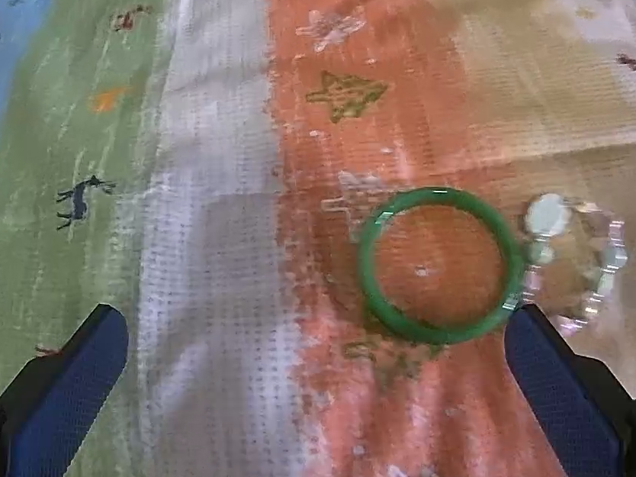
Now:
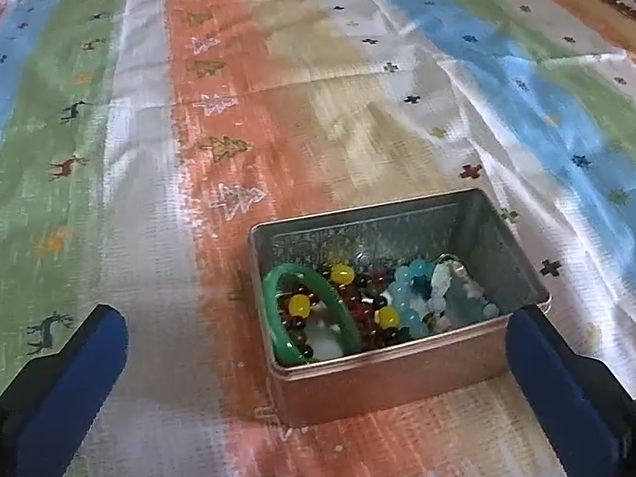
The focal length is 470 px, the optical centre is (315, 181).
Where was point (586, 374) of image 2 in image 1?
on the gripper
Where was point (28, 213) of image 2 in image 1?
hidden
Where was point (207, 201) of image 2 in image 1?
out of view
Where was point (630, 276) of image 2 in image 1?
out of view
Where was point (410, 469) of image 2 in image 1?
out of view
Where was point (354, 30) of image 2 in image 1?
[591, 25]
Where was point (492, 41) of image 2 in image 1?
out of view
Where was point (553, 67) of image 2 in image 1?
out of view
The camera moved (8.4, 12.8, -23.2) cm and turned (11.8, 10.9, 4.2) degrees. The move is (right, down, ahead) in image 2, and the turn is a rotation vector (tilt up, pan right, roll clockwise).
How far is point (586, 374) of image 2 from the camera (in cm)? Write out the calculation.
Match in image 1: it moves with the camera, so can't triangulate
Depth: about 7.6 cm
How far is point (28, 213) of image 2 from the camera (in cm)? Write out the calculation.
Match in image 1: hidden, so can't triangulate
Depth: about 32.3 cm
